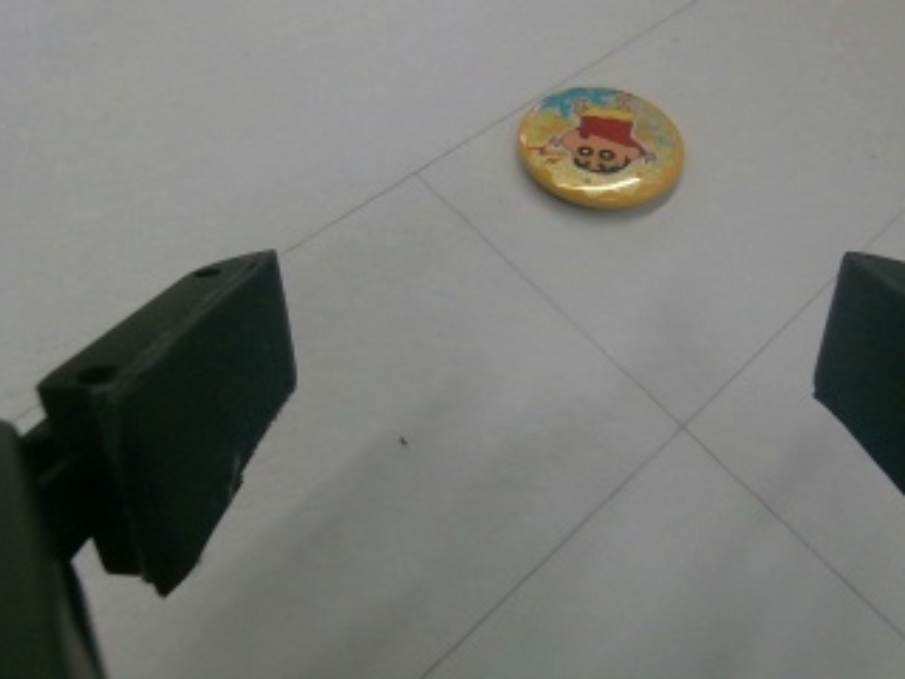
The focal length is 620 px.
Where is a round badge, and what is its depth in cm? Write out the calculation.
Pixel: (600, 140)
Edges: (521, 148), (682, 148)
Size in pixels = 682 - 521 = 161 px
True size ~ 4.2 cm
Distance = focal length * true size / size in pixels = 620 * 4.2 / 161 = 16.2 cm
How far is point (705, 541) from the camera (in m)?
0.121
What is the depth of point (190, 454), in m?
0.069
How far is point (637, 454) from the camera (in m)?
0.129
